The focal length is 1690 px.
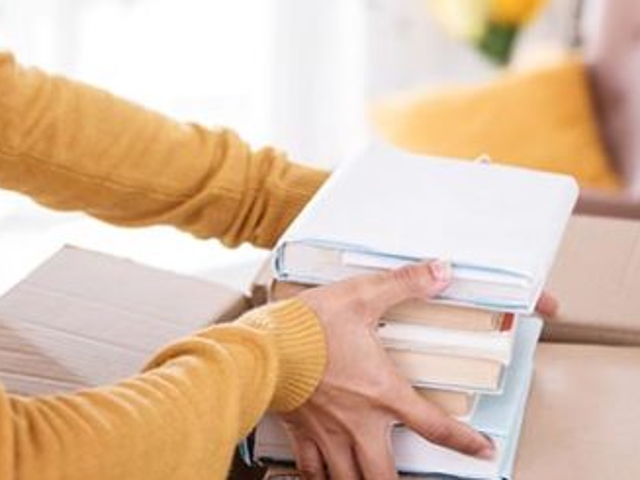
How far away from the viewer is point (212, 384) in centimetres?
86

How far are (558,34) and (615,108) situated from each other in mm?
510

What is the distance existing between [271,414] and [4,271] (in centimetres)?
174

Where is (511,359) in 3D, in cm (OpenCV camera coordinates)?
(12, 8, 108)

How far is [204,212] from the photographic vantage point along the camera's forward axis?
118 cm

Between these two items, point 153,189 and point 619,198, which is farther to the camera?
point 619,198

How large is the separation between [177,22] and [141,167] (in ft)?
5.88

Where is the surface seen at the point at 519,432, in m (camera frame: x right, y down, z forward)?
(0.12, 0.12, 1.06)

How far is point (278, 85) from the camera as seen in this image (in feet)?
9.78

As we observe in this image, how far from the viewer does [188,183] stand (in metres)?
1.17

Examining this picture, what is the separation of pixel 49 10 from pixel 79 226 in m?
0.38

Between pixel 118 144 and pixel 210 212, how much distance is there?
8 centimetres

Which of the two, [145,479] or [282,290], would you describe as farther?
[282,290]

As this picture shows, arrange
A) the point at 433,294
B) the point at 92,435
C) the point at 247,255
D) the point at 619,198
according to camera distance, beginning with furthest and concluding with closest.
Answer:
the point at 247,255
the point at 619,198
the point at 433,294
the point at 92,435

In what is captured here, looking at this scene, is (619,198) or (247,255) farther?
(247,255)

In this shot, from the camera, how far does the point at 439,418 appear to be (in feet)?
3.18

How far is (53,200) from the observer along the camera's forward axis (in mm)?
1174

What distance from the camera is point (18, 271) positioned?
2685 millimetres

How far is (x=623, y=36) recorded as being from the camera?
2292mm

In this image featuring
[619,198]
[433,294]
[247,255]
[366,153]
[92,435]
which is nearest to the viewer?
[92,435]

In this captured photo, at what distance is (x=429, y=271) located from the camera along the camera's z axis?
0.94 m

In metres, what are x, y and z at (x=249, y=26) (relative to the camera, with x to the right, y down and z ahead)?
(-0.12, -0.38, 2.97)

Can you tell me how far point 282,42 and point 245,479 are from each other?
1910mm
